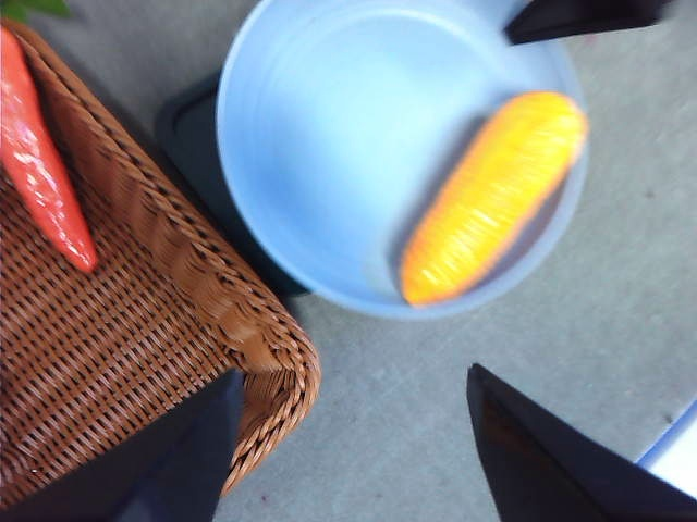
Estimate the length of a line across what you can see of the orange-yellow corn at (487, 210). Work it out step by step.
True size: about 14.1 cm
Edges: (425, 305), (564, 96)
Size in pixels = sqrt((564 - 425)^2 + (305 - 96)^2) = 251 px
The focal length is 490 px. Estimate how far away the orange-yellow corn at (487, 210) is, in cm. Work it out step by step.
Depth = focal length * true size / size in pixels = 490 * 14.1 / 251 = 27.5 cm
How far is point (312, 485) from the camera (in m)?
0.318
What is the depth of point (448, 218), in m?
0.285
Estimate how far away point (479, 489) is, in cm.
32.8
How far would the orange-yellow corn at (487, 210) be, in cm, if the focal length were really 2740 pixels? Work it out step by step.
Depth = focal length * true size / size in pixels = 2740 * 14.1 / 251 = 153.9 cm
